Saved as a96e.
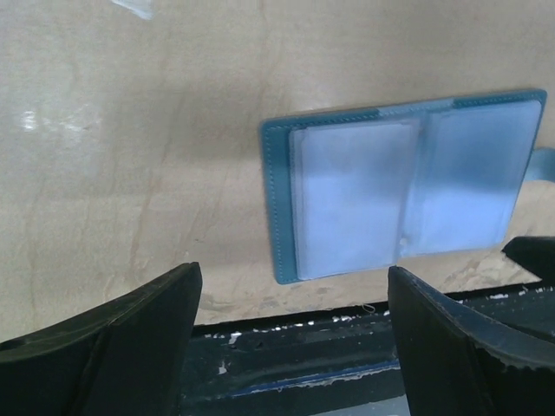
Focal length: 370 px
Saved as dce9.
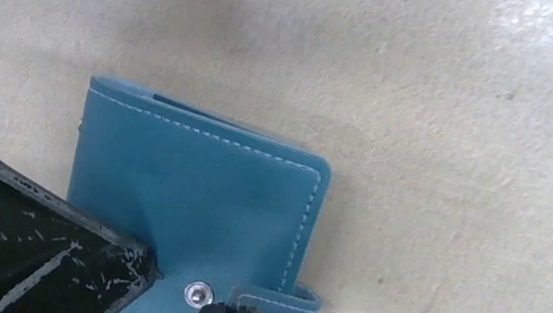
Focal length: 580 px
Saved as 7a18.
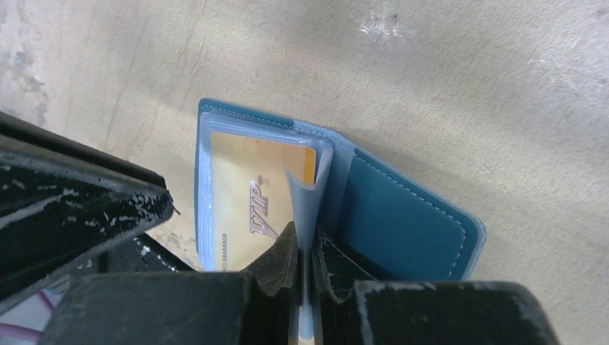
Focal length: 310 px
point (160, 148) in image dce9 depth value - 6.5 in
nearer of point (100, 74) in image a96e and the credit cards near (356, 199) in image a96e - point (100, 74) in image a96e
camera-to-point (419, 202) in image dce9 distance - 6.6 in
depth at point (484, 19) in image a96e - 6.6 in
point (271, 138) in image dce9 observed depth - 6.8 in
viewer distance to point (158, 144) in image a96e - 6.7 in
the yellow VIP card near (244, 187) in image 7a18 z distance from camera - 6.4 in
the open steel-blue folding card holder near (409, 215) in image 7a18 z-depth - 5.0 in
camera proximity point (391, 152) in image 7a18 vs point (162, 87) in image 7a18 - point (391, 152) in image 7a18
